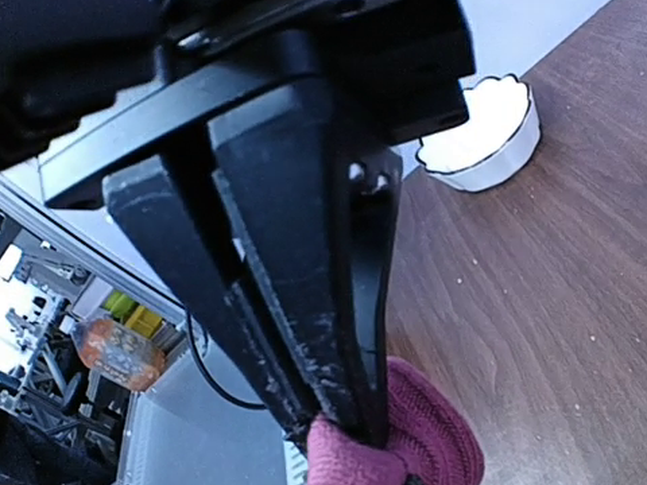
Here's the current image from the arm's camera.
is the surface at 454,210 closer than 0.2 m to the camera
No.

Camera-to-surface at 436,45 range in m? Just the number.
0.082

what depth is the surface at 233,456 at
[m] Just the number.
0.478

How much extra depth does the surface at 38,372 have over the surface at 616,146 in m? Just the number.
2.718

